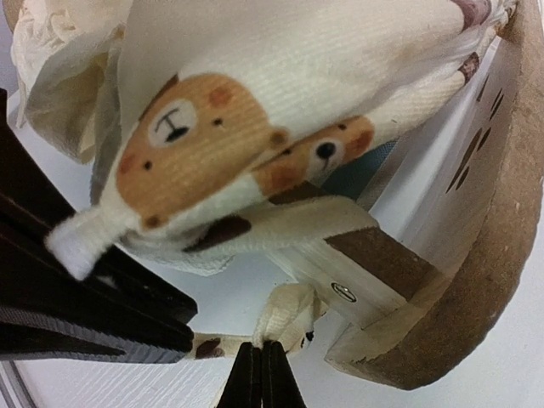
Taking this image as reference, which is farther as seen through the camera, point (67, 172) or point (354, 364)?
point (67, 172)

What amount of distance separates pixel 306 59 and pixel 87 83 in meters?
0.097

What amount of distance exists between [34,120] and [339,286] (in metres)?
0.134

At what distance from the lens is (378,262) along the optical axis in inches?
2.67

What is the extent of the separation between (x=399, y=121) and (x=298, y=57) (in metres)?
0.026

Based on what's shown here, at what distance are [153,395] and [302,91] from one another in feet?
0.659

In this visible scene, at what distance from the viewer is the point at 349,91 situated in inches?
1.85

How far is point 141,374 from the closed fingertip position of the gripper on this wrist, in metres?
0.128

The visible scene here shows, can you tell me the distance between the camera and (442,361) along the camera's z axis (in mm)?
41

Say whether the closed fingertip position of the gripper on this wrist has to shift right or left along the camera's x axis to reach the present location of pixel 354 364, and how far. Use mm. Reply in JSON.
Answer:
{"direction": "right", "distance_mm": 26}

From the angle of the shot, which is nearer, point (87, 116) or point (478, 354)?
point (87, 116)

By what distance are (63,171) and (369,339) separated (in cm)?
32.7

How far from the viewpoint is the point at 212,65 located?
0.151ft

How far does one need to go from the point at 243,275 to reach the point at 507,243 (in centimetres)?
17.1

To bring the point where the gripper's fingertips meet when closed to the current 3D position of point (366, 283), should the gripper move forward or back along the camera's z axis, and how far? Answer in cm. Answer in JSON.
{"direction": "back", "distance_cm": 2.2}

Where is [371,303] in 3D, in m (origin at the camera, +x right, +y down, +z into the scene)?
(0.031, 0.029, 0.079)

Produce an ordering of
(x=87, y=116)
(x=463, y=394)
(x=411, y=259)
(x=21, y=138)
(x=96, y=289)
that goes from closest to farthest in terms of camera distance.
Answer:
(x=96, y=289)
(x=411, y=259)
(x=87, y=116)
(x=463, y=394)
(x=21, y=138)

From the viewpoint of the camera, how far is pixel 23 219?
0.133 feet

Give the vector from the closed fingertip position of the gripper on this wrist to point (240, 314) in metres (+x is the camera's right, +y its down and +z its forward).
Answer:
(-0.016, 0.019, 0.089)

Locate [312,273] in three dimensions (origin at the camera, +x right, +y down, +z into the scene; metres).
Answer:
(0.015, 0.022, 0.093)

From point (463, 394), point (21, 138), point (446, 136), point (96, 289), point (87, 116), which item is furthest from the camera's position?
point (21, 138)

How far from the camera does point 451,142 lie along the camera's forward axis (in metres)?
0.234

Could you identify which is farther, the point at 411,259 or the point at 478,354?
the point at 478,354

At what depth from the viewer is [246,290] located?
0.190 m

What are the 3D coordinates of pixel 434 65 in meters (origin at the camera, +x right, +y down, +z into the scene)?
(0.040, -0.033, 0.056)

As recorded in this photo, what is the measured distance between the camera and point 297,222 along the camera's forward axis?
6.0 cm

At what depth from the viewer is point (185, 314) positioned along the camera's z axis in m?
0.066
